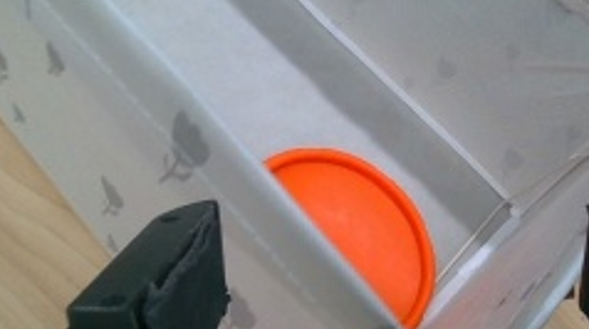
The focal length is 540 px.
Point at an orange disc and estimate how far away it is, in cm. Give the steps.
Location: (362, 226)
Edge pixels: (309, 150), (432, 292)
Size in pixels = sqrt((432 - 309)**2 + (292 - 150)**2) = 188 px
Actual size ~ 13.0 cm
Distance from the camera = focal length * actual size / size in pixels = 540 * 13.0 / 188 = 37.3 cm
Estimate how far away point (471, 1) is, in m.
0.394
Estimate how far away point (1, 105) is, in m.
0.323
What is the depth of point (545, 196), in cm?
40.9
